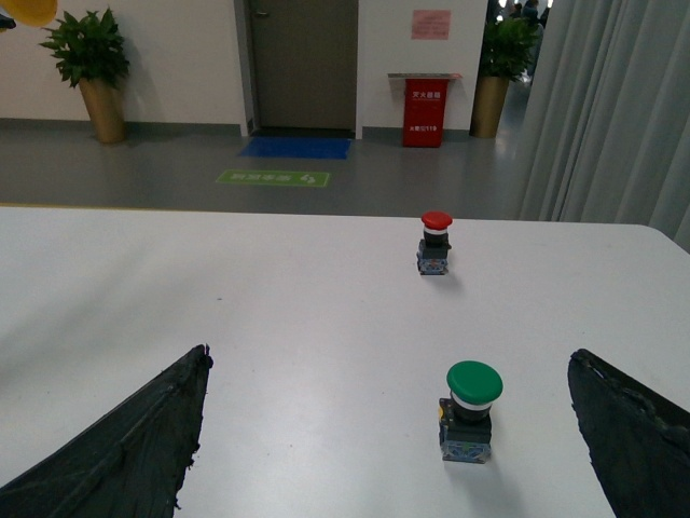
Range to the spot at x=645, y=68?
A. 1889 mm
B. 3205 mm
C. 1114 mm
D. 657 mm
C

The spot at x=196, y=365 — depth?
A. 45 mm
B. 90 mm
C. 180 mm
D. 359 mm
B

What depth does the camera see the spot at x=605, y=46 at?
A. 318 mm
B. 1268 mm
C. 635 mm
B

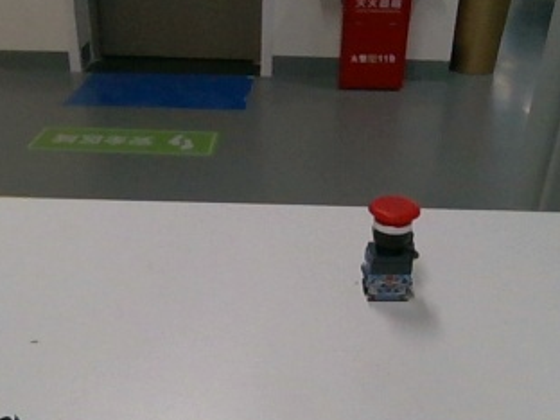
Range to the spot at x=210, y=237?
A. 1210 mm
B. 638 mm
B

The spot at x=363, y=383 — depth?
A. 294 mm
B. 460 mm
B

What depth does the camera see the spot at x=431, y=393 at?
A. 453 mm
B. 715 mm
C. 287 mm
A

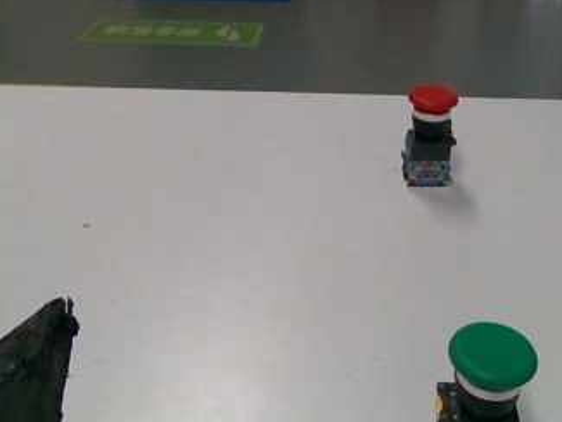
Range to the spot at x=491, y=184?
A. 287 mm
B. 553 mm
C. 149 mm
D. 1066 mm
B

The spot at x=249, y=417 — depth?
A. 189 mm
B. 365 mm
B

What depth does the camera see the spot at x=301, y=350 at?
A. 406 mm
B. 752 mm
A

